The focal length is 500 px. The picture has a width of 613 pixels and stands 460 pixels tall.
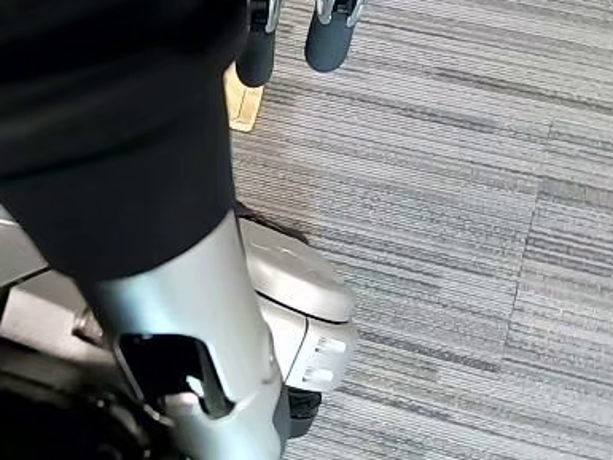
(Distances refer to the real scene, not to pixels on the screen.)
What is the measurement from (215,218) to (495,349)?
60.2 centimetres

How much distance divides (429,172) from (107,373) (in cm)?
54.7

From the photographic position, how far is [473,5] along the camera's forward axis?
62.0 centimetres

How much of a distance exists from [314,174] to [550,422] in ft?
1.25

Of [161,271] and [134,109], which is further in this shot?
[161,271]

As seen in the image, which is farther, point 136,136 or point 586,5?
point 586,5

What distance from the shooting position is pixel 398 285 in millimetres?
620

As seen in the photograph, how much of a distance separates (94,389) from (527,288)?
1.962 feet

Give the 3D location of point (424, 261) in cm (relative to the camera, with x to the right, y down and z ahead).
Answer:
(13.1, 3.6, 62.2)

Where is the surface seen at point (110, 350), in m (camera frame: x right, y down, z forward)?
(-0.044, 0.028, 0.109)

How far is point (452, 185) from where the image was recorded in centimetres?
62.3

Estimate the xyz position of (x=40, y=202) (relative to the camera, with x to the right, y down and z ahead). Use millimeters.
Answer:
(-32, -3, 57)

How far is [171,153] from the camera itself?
5.8 centimetres

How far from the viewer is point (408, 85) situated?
0.62 metres

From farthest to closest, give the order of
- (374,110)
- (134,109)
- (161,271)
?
(374,110)
(161,271)
(134,109)

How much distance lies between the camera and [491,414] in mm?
634

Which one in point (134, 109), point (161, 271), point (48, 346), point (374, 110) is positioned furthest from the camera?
point (374, 110)

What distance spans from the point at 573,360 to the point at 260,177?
404mm

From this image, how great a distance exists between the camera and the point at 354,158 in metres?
0.61

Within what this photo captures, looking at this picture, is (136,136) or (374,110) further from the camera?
(374,110)

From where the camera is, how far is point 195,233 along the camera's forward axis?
3.09 inches

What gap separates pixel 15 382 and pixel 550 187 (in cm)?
63.0

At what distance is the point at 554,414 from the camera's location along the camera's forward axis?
64.0cm
